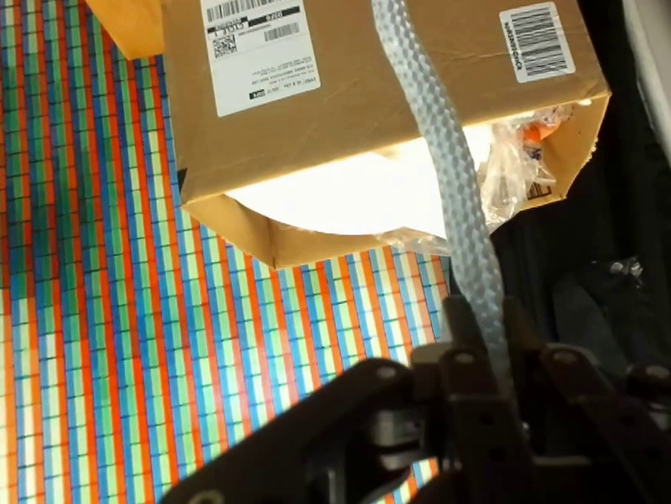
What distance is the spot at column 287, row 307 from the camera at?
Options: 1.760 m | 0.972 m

0.972 m

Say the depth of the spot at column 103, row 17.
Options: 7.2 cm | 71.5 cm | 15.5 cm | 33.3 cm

71.5 cm

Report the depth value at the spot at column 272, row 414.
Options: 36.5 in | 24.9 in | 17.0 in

36.5 in

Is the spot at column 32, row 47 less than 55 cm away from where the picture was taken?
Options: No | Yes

No

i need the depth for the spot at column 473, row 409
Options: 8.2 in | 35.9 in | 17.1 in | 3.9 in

3.9 in

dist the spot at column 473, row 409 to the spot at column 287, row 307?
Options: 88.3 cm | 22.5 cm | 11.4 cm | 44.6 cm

88.3 cm

